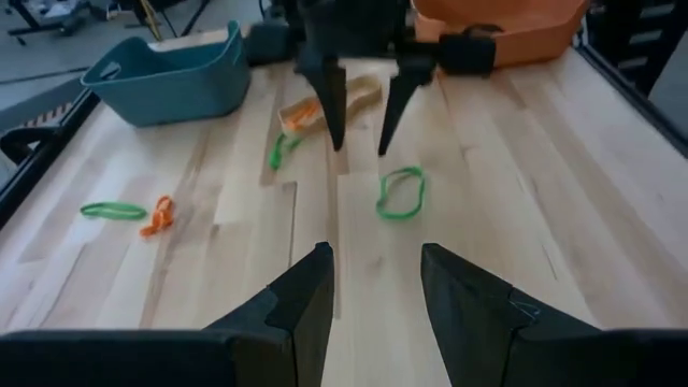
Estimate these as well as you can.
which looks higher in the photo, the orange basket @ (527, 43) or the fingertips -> The orange basket @ (527, 43) is higher in the photo.
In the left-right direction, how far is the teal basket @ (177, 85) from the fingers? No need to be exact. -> 224 mm to the left, roughly.
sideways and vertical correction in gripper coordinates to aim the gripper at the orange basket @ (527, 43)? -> The gripper should go 207 mm to the right and 87 mm up.
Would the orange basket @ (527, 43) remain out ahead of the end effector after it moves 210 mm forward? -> Yes.
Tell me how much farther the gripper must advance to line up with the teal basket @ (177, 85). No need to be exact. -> It's 359 mm.
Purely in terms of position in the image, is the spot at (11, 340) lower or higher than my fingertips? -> The spot at (11, 340) is lower in the image.
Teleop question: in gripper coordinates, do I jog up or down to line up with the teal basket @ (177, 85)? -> In the end effector's frame, pointing straight at the teal basket @ (177, 85) requires the gripper to move up.
